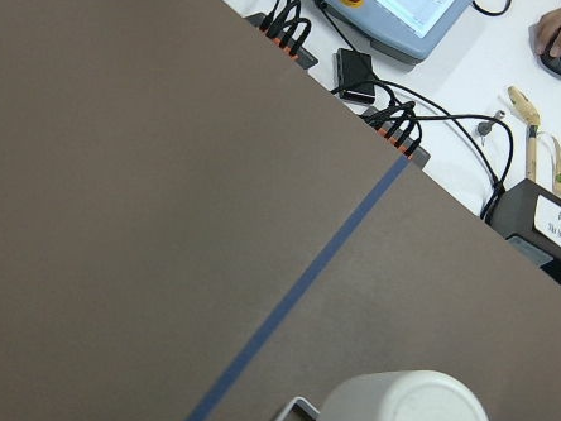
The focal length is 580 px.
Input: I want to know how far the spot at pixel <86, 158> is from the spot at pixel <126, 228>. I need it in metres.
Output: Best guess: 0.064 metres.
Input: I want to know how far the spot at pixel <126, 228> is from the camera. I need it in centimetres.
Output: I'd estimate 43.2 centimetres.
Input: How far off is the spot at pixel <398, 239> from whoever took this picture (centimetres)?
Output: It's roughly 50.6 centimetres from the lens.
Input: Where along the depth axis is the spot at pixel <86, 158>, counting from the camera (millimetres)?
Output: The camera is 445 millimetres from the spot at pixel <86, 158>.
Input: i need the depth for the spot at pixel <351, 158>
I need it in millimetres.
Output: Looks like 528 millimetres.
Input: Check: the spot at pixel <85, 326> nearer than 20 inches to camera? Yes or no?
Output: yes
